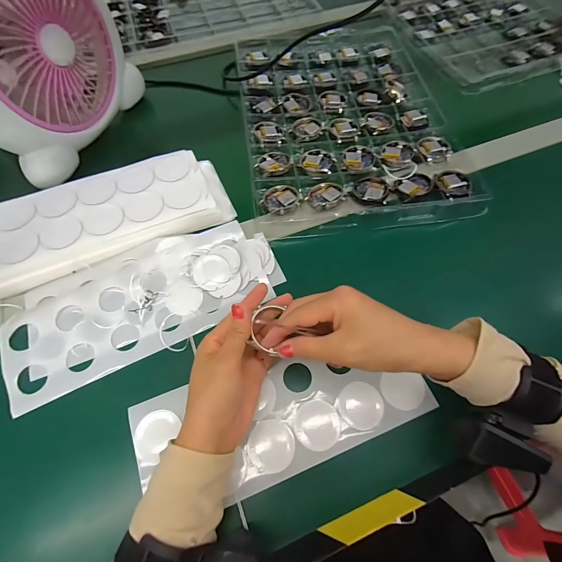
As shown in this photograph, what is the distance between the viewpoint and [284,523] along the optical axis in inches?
12.61

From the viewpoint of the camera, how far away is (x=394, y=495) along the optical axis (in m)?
0.275

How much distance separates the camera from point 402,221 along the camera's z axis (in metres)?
0.390

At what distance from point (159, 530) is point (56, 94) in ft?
1.586

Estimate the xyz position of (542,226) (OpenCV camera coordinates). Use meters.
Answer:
(0.425, -0.089, 0.518)

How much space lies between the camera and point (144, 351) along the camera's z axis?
328 mm

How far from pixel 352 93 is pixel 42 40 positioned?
422mm

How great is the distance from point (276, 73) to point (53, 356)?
538 millimetres

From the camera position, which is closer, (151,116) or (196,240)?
(196,240)

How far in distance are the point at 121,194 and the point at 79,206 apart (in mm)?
50

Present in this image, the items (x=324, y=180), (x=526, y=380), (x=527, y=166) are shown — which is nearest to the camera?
(x=526, y=380)

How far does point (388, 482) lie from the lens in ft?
1.128

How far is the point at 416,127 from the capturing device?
48.7 centimetres

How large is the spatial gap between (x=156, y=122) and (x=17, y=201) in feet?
0.924

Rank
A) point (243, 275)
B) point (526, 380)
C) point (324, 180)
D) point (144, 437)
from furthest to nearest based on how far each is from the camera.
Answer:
1. point (324, 180)
2. point (243, 275)
3. point (144, 437)
4. point (526, 380)

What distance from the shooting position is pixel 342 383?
1.031ft

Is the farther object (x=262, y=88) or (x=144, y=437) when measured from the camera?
(x=262, y=88)

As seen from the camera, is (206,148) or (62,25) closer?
(62,25)

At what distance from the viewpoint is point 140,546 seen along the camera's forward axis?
21.5cm

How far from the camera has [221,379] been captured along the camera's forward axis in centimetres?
24.6

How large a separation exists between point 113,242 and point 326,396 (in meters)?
0.289

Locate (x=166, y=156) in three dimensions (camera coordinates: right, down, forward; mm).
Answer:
(-147, -160, 409)

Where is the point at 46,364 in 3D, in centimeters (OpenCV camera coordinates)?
(-23.7, 8.4, 32.2)
